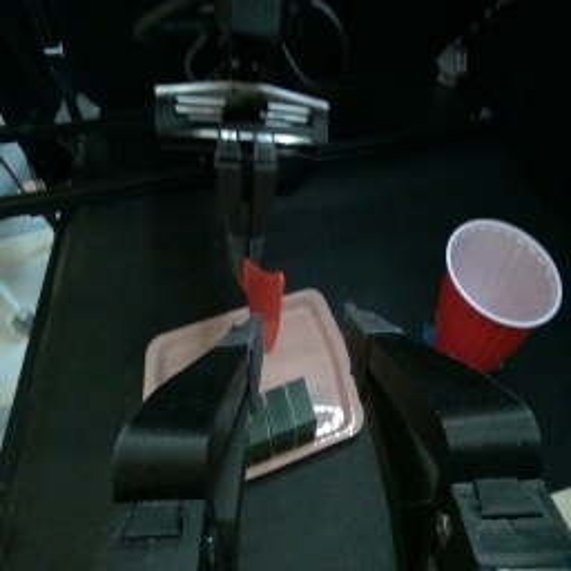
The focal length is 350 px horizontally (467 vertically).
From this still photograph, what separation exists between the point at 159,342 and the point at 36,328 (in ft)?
0.532

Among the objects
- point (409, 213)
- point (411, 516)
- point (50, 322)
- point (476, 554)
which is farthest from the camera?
point (409, 213)

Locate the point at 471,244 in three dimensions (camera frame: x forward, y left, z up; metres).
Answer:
(0.364, -0.193, 0.031)

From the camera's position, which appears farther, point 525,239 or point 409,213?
point 409,213

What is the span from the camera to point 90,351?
1.355 feet

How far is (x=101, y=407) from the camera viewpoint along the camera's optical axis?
37.7cm

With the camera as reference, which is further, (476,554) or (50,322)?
(50,322)

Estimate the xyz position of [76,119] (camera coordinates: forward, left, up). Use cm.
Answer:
(63.6, 38.6, 22.6)

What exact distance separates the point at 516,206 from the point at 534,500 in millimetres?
584

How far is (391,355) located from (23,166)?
2.744ft

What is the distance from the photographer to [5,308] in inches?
53.31

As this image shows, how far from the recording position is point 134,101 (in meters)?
0.658

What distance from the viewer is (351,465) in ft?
1.124

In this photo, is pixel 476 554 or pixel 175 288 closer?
pixel 476 554

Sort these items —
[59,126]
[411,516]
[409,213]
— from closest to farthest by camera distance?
[411,516]
[409,213]
[59,126]

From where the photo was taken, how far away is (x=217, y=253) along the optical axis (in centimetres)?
49.7

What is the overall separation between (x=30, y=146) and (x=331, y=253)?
0.584 m

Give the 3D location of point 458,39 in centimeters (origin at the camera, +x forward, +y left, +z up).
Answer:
(71.8, -35.4, 38.0)

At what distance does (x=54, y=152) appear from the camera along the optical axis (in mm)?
656

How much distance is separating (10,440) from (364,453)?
0.364 meters

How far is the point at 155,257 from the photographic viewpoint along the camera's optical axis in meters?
0.492

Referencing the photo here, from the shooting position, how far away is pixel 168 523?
0.068 metres

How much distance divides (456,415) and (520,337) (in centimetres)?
29.2
